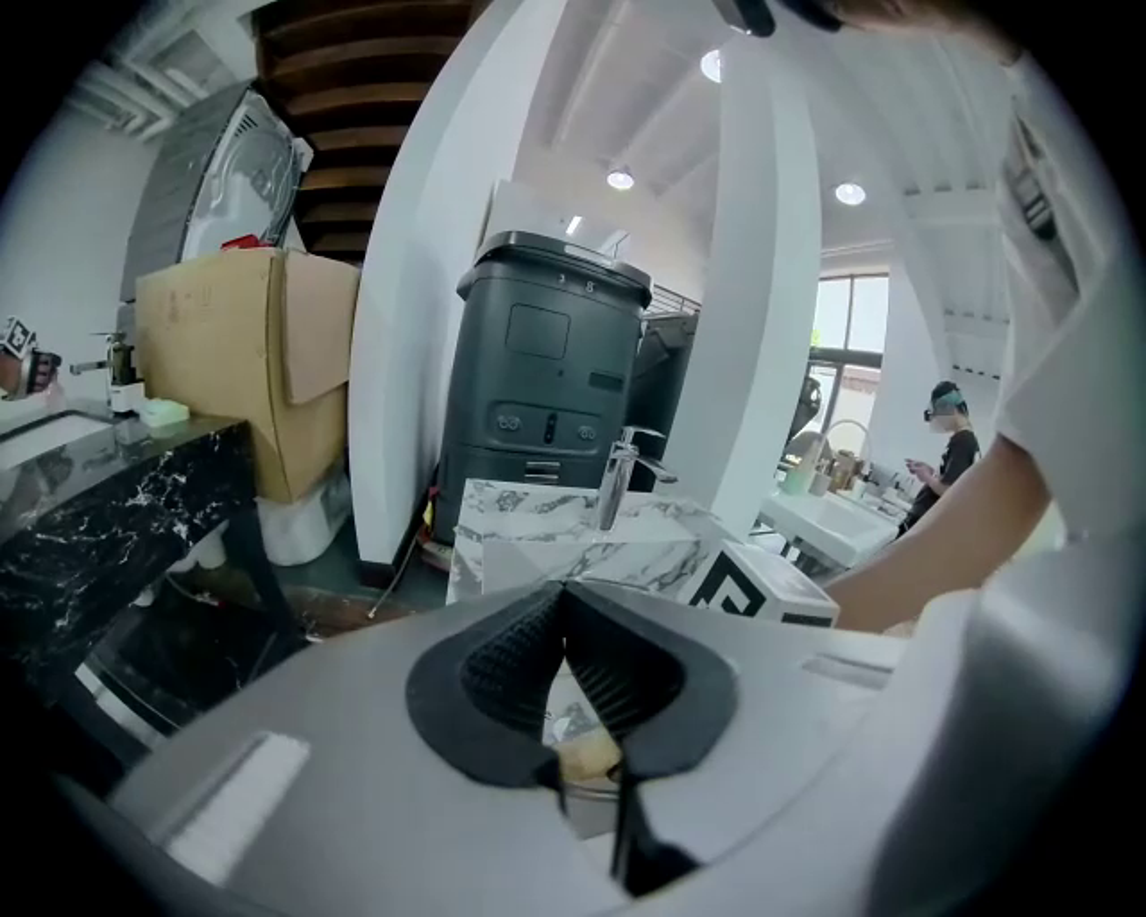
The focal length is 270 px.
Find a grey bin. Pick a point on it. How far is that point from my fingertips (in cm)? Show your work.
Where the fingertips would meet: at (586, 579), depth: about 11.0 cm
Grey bin: at (538, 360), depth: about 68.3 cm
Ahead = object depth - fingertip depth = 68.3 - 11.0 = 57.3 cm
Right of the fingertips: about -8.7 cm
Down from the fingertips: about -30.3 cm
Straight-line distance = sqrt(ahead^2 + right^2 + down^2) = sqrt(57.3^2 + (-8.7)^2 + (-30.3)^2) = 65.4 cm
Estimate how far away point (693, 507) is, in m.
0.52
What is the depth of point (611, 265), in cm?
60.6
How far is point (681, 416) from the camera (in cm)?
73.9
